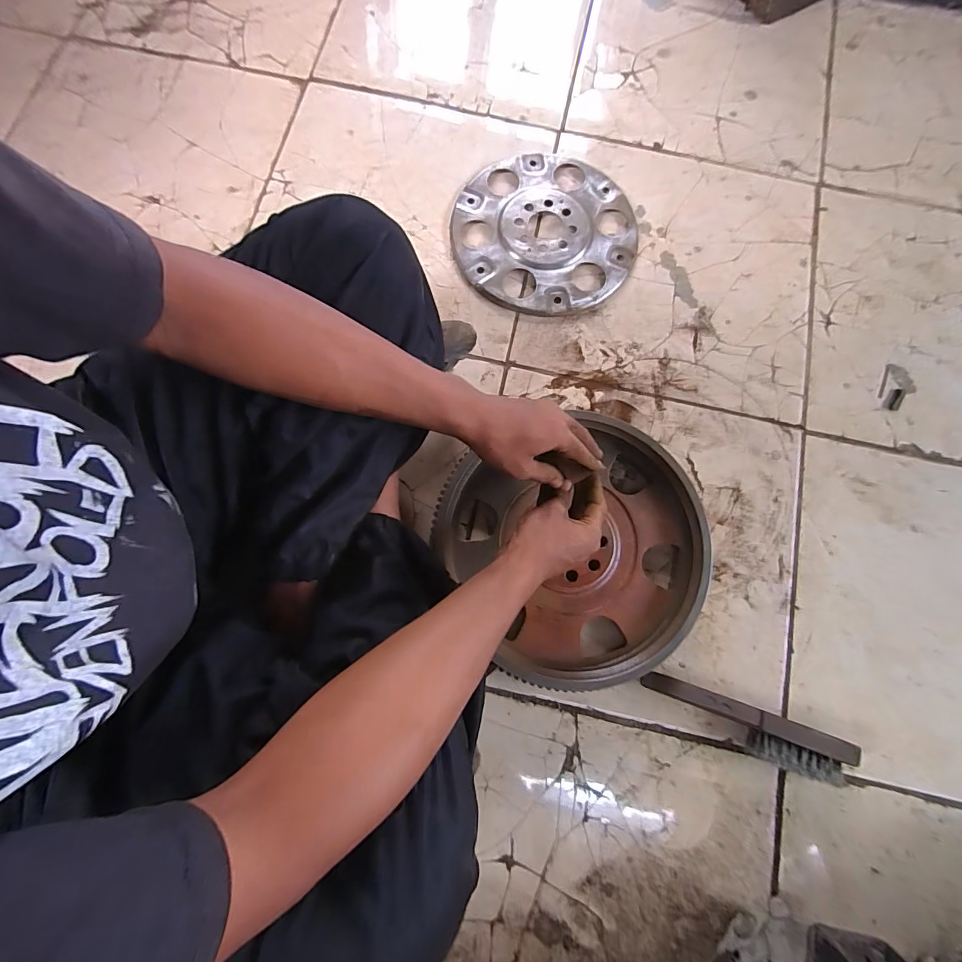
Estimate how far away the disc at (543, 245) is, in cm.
64.0
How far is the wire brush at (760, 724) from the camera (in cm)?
48.5
